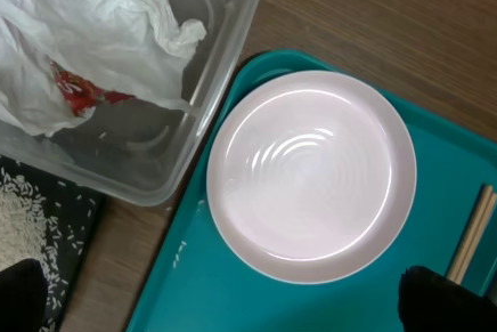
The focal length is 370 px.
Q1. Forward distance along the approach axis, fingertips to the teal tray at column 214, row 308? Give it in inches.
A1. 7 inches

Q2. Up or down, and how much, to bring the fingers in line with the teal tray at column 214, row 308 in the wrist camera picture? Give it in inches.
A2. down 8 inches

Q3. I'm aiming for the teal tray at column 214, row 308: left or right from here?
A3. left

